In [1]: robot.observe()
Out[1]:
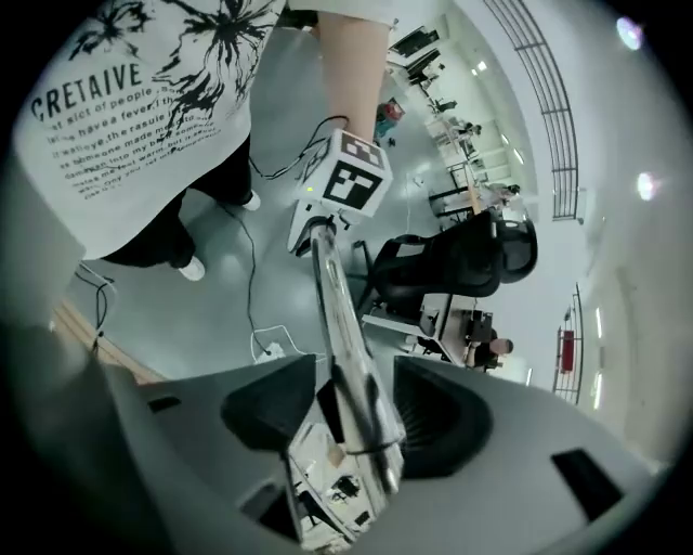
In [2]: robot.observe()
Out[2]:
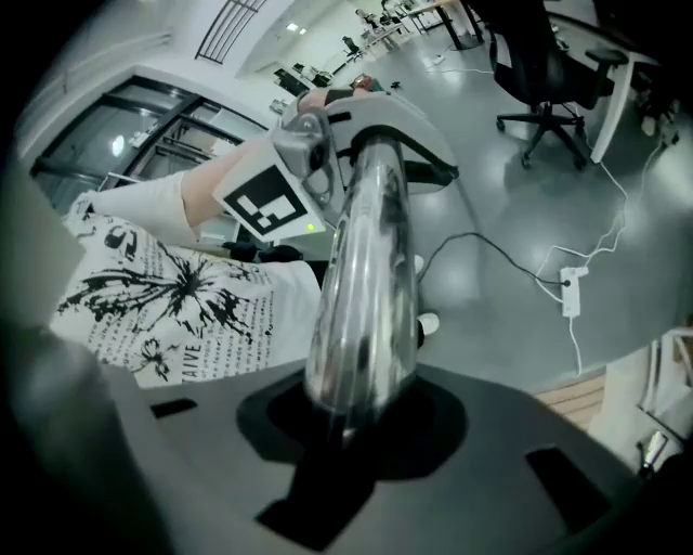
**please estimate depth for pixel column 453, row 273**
about 0.85 m

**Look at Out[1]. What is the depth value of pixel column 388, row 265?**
about 0.93 m

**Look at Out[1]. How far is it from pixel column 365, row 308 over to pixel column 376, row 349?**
about 0.53 m

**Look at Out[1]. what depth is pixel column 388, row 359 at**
about 1.79 m

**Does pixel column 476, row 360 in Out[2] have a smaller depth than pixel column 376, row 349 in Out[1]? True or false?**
true

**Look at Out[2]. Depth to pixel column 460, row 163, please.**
about 0.88 m

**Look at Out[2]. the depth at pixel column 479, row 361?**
about 0.67 m

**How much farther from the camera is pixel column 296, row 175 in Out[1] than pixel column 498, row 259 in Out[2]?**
0.41 m

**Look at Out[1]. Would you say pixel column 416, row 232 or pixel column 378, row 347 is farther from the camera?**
pixel column 416, row 232

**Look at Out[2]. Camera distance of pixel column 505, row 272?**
about 0.66 m

